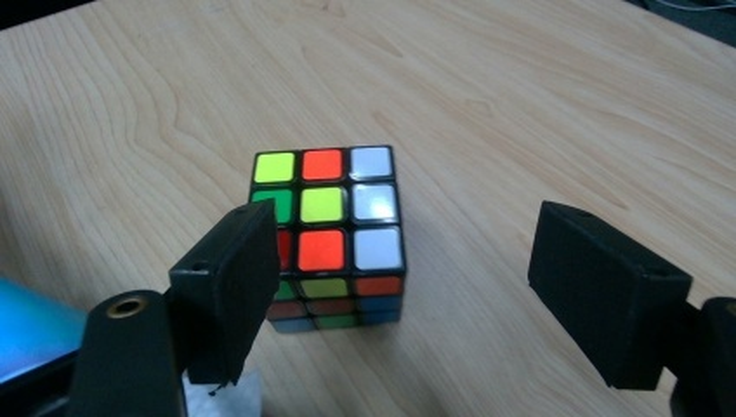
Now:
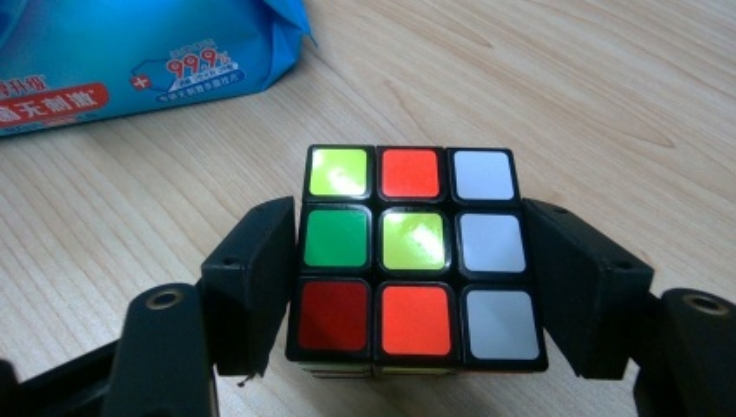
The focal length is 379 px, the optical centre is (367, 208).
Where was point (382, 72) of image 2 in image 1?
[514, 222]
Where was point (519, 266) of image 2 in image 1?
moved
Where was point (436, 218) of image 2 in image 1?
moved
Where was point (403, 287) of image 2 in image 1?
moved
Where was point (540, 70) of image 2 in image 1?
[680, 240]
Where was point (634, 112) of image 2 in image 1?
out of view
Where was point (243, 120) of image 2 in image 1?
hidden
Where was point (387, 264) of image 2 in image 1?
moved
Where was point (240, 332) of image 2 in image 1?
on the gripper
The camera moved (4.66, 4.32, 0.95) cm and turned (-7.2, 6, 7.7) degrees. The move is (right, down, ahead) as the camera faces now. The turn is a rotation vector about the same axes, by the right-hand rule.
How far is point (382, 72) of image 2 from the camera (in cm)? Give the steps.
Match in image 1: (514, 222)
Lens distortion: small
Corrected for the turn = (514, 222) rotated by (7.2, -6, -7.7) degrees = (468, 158)
Shift in x = 468 - 382 = 86 px
Pixels from centre = 468 - 367 = 101 px
Depth = (focal length * move right - pixels from centre * move ahead) / shift = (379 * 4.66 - 101 * 0.95) / 86 = (1766.14 - 95.95) / 86 = 1670.19 / 86 = 19.4 cm
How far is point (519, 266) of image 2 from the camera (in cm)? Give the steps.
Match in image 1: it moved, so can't triangulate
Estimated depth: about 7.8 cm
